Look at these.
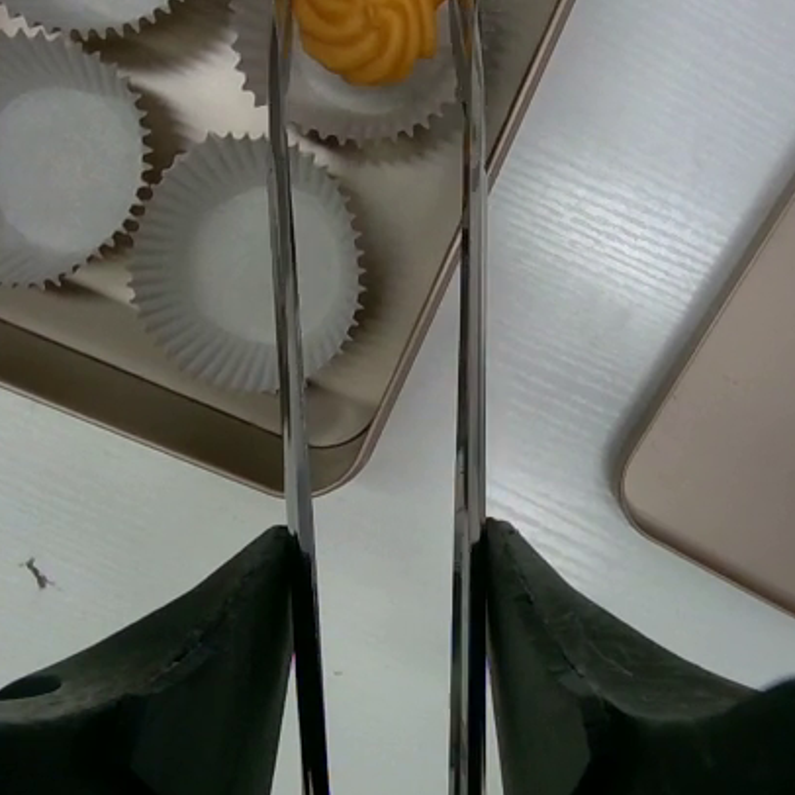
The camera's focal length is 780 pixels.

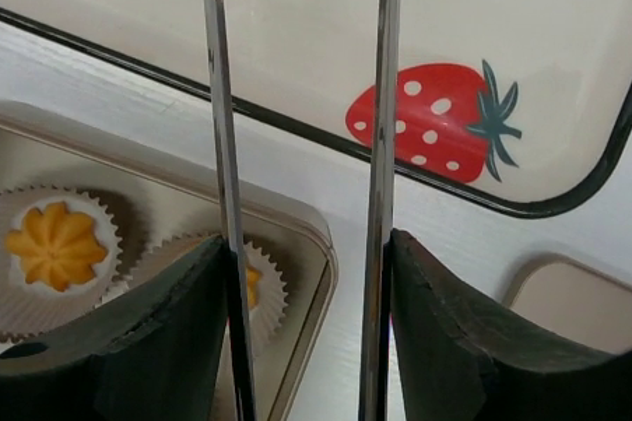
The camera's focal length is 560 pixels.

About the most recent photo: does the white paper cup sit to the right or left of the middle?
left

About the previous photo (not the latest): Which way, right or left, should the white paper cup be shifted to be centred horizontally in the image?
right

